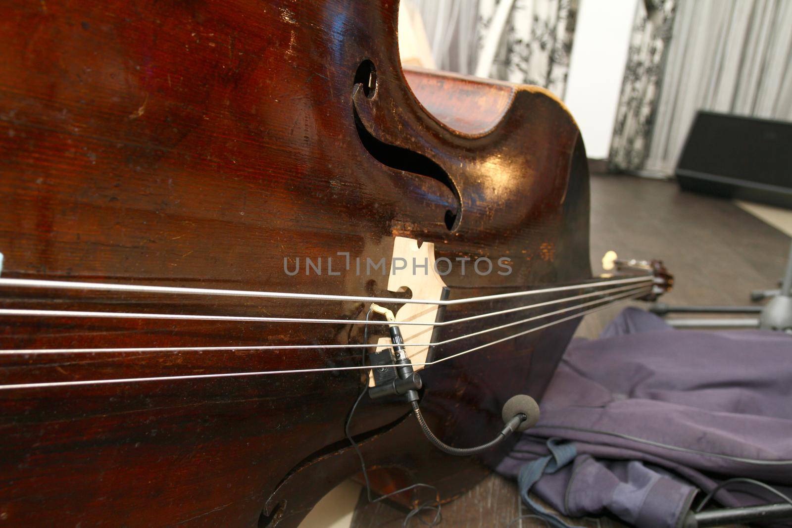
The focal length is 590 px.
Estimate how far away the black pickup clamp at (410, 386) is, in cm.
64.3
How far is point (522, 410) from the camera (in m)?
0.74
